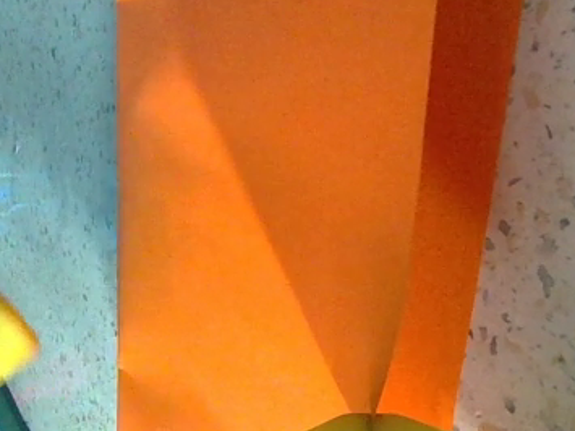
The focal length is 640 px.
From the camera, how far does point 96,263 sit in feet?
0.766

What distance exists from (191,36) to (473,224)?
7.2 cm

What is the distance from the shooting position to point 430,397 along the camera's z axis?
99 mm

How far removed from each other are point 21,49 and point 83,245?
0.100 metres

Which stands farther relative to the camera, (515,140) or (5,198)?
(5,198)

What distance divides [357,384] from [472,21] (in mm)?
60

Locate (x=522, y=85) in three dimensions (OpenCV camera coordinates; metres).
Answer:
(0.033, -0.019, 0.086)

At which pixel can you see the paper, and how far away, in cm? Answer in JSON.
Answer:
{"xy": [282, 109], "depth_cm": 11.1}

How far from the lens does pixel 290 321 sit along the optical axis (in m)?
0.117

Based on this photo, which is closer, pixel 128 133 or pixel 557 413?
pixel 557 413

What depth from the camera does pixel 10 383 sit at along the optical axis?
1.190 ft

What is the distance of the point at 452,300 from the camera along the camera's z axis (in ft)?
0.310

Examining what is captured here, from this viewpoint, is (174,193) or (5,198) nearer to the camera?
(174,193)

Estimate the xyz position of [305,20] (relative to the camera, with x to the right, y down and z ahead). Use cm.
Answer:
(0.3, -3.2, 10.3)

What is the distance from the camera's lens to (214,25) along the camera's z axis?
4.91 inches

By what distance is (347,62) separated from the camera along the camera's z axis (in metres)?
0.096

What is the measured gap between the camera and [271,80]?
112 millimetres
